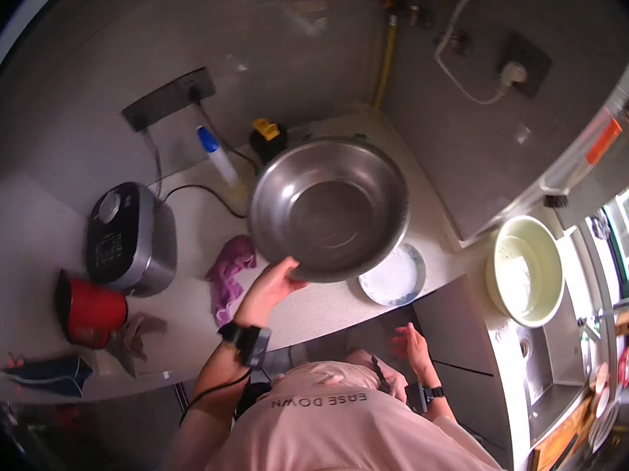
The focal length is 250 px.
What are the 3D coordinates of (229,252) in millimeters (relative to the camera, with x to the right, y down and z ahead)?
(-230, 47, 641)

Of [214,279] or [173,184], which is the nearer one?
[214,279]

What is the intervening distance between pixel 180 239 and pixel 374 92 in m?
0.750

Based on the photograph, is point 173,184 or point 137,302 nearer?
point 137,302

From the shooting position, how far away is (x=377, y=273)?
612 mm

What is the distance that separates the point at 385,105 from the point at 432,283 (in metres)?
0.542

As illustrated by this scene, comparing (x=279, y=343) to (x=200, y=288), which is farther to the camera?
(x=200, y=288)

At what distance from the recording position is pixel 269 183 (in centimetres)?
53.5

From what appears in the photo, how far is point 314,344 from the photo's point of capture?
1.197 meters

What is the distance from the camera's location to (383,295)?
23.34 inches

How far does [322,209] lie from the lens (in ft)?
1.943

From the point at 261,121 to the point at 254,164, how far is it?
216 millimetres

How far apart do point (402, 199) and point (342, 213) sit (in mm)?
167

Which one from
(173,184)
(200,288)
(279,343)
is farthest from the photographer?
(173,184)

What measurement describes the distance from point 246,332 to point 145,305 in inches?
18.63

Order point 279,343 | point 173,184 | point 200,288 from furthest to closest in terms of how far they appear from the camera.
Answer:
1. point 173,184
2. point 200,288
3. point 279,343

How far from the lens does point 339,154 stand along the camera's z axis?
0.477 m

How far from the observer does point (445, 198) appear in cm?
62.7

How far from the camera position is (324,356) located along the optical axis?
1.203 metres

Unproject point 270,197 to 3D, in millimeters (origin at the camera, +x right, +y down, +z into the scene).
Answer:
(-100, -85, 545)

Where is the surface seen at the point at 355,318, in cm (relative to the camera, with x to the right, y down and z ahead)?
(10.0, 20.8, 58.6)

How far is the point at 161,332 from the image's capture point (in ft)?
1.929

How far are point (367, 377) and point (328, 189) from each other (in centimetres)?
44.8
